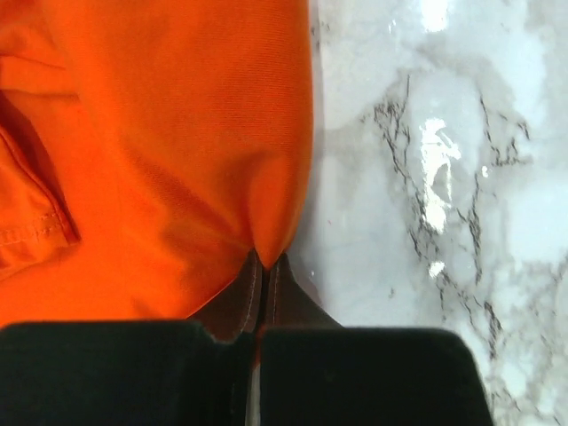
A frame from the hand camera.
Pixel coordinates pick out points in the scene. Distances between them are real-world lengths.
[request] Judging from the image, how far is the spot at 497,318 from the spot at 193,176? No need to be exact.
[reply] 14 centimetres
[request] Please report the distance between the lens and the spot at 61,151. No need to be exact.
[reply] 15 centimetres
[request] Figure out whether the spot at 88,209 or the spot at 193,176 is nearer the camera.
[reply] The spot at 193,176
